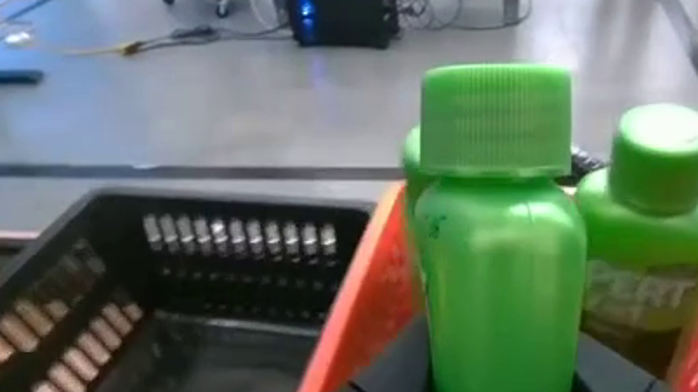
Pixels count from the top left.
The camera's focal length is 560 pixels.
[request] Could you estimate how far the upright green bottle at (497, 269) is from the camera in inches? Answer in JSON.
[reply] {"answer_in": 2.8}
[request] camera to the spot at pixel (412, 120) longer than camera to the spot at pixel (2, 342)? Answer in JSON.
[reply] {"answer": true}
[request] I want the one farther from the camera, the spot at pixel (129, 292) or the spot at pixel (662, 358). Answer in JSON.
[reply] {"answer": "spot at pixel (129, 292)"}
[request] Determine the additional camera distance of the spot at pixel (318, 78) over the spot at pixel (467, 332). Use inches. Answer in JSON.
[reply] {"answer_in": 91.6}
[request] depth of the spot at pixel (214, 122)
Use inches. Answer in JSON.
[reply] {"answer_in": 87.5}
